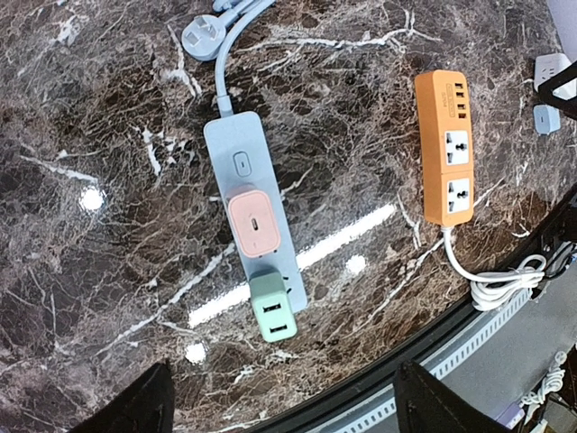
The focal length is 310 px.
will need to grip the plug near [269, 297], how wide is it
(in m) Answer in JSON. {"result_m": 0.025}
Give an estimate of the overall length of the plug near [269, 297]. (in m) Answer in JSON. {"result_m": 0.050}
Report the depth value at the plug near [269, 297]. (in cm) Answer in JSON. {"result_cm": 20.6}
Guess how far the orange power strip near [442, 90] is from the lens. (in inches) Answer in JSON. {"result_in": 10.0}
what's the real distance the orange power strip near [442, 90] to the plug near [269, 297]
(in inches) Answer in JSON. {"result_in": 9.7}
